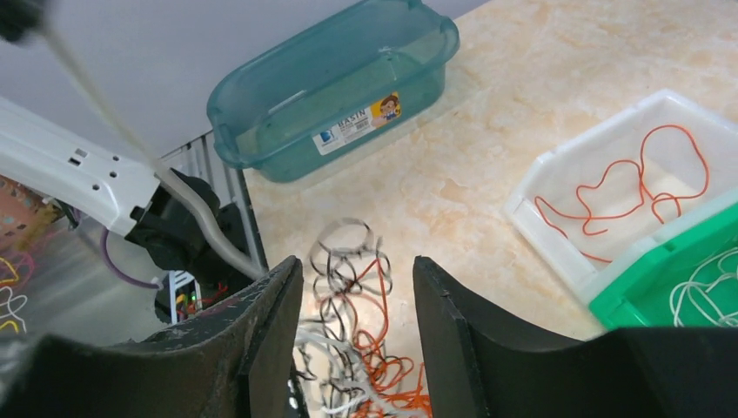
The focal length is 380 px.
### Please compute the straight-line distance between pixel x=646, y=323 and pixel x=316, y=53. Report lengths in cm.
58.0 centimetres

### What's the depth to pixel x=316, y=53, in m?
0.632 metres

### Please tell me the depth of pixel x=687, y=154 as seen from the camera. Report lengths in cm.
34.7 centimetres

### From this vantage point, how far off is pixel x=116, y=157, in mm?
356 millimetres

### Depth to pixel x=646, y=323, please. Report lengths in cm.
27.6 centimetres

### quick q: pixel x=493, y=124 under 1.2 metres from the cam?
Yep

